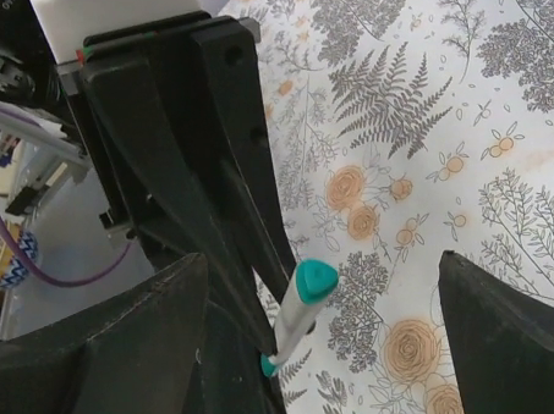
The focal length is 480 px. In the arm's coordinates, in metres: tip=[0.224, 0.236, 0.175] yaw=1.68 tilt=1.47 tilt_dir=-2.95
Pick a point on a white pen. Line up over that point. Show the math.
White pen: pixel (316, 279)
Spot straight below the gripper: (517, 364)
Error right in the picture: about 0.005 m, after correcting for the viewing angle (in raw pixels, the point is left of the landing spot)
Error up in the picture: about -0.010 m, after correcting for the viewing angle (in raw pixels, the point is above the landing spot)
Picture right, in the arm's axes = (cos(yaw), sin(yaw)) = (cos(1.68), sin(1.68)) = (-0.109, 0.994)
Picture up, in the arm's axes = (-sin(yaw), cos(yaw)) = (-0.994, -0.109)
Move = error right * picture right + error up * picture up = 0.005 * (-0.109, 0.994) + (-0.010) * (-0.994, -0.109) = (0.009, 0.006) m
Target = tip + move = (0.224, 0.236) + (0.009, 0.006) = (0.233, 0.242) m
Length of the move = sqrt(0.009^2 + 0.006^2) = 0.011 m
Lined up before the move (within 0.02 m)? 0.011 < 0.02, so yes
